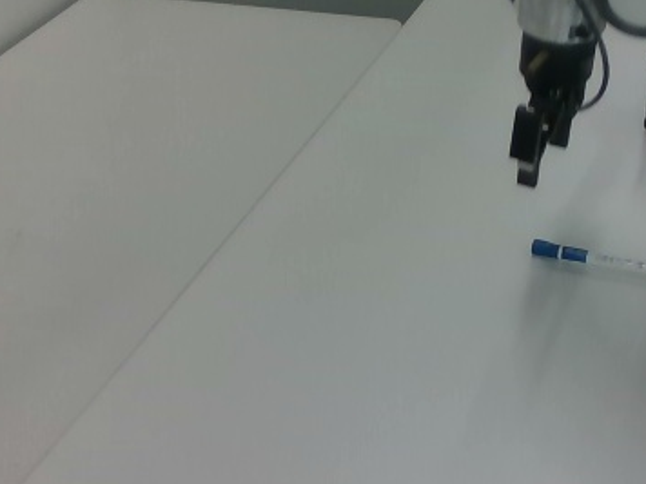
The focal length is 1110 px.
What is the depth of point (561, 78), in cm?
108.8
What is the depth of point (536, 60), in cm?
108.7
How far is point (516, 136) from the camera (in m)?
1.105
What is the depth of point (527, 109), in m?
1.090
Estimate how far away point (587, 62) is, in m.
1.088
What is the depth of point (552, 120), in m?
1.124
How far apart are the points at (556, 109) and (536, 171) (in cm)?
6.6
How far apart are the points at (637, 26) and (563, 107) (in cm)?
19.4
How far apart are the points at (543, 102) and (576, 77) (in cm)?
4.1
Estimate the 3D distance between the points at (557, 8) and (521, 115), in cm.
11.1
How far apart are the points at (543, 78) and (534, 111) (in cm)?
3.5
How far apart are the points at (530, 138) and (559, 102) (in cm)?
5.7
